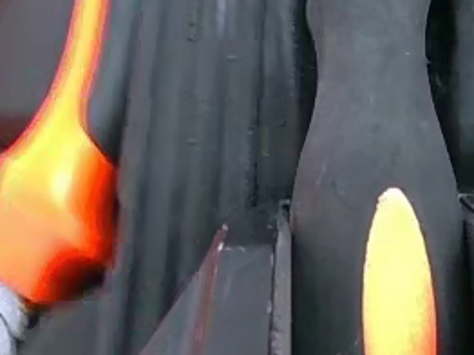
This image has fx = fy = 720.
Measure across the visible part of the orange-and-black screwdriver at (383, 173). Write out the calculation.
True size: about 1.9 cm
Edge pixels: (297, 173), (453, 173)
Size in the image = 453 - 297 = 156 px
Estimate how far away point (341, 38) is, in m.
0.096
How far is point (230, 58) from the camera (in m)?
0.113
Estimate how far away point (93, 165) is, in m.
0.113
